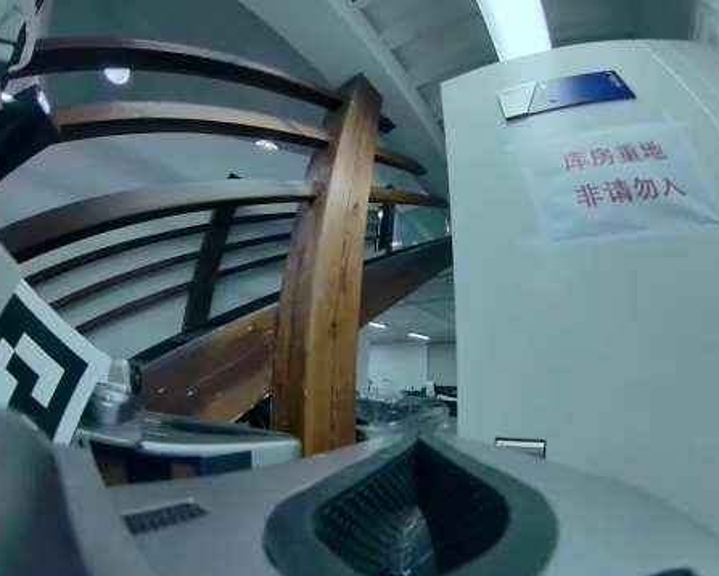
[INFO] the surface at <624, 253> depth value: 0.20 m
[INFO] the surface at <219, 174> or the surface at <444, 325> farther away: the surface at <444, 325>
[INFO] the surface at <237, 261> depth: 1.79 m
